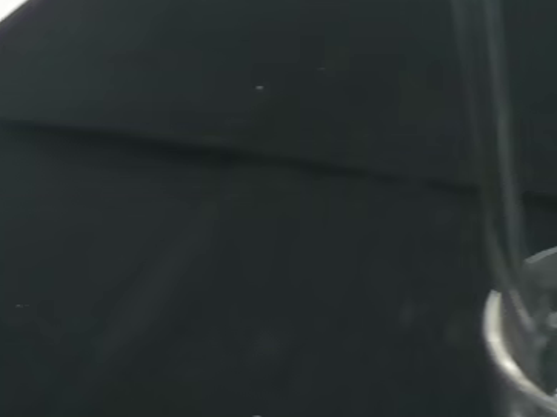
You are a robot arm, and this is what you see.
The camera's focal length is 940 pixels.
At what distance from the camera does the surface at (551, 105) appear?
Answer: 49.3 centimetres
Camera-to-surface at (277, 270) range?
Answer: 42.7 centimetres
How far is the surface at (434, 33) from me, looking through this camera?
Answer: 56.8 centimetres
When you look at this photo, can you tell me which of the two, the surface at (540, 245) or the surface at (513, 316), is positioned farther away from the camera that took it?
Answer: the surface at (540, 245)
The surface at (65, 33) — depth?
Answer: 64.2 centimetres
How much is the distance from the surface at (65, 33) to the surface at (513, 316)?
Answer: 45.8 centimetres
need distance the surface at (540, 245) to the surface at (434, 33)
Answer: 20.0 centimetres
